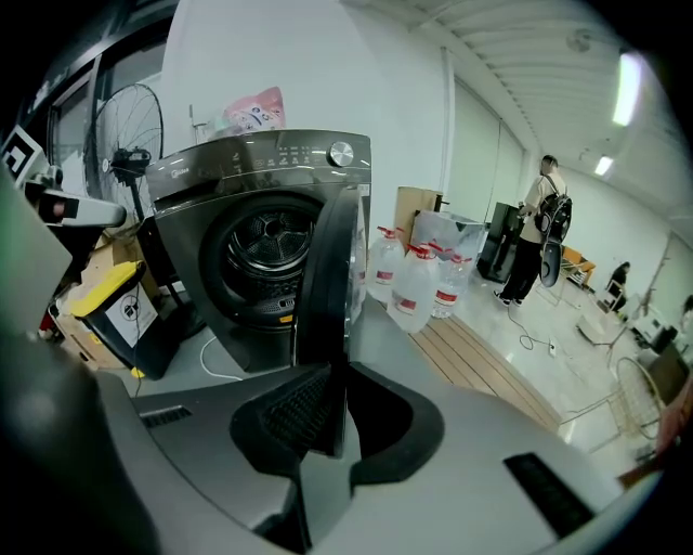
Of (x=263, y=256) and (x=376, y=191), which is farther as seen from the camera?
(x=376, y=191)

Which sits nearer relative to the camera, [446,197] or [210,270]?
[210,270]

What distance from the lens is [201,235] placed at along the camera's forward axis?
1.040 ft

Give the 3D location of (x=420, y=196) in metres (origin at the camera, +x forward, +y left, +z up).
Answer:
(1.373, -0.742, 0.807)

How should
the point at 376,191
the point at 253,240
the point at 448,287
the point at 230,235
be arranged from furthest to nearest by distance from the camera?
the point at 376,191 → the point at 448,287 → the point at 253,240 → the point at 230,235

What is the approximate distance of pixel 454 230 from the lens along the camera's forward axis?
3.561 ft

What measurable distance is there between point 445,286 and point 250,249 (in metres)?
1.270

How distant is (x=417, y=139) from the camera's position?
1.086 meters

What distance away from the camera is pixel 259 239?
815 mm

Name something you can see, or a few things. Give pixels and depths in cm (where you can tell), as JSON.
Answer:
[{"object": "fan", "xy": [131, 141]}, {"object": "washing machine", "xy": [259, 172], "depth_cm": 30.3}, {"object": "door", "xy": [328, 281]}]

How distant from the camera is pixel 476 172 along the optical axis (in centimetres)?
173.7

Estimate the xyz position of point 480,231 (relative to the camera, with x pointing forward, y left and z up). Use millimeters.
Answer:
(1195, -1248, 453)

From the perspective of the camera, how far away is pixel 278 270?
34.42 inches

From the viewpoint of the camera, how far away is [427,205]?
145.7 centimetres

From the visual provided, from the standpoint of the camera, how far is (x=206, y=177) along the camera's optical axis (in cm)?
25.9

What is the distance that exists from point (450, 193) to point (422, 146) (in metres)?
0.890

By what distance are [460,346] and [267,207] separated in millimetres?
1250

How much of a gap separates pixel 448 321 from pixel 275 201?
4.350ft
